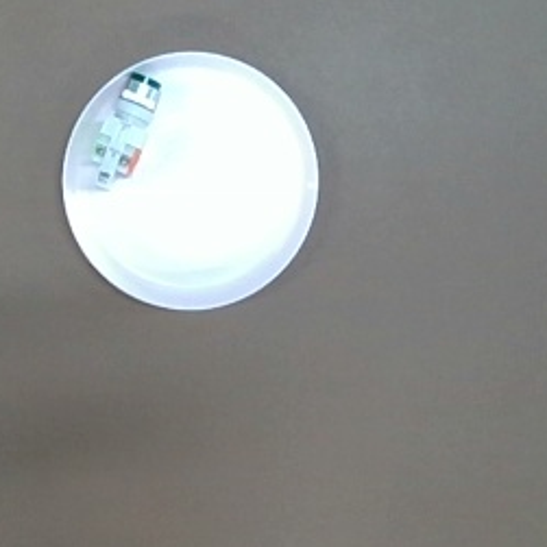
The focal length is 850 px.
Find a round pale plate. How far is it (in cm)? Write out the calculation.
Location: (210, 219)
Opposite edges: (190, 53), (190, 308)
Span in the image = 308 − 53 = 255 px
True span ≈ 18.3 cm
Depth = focal length × true span / span in the image = 850 × 18.3 / 255 = 61.0 cm
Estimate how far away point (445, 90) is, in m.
0.606
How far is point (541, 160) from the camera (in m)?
0.612
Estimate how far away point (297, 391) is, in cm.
64.6
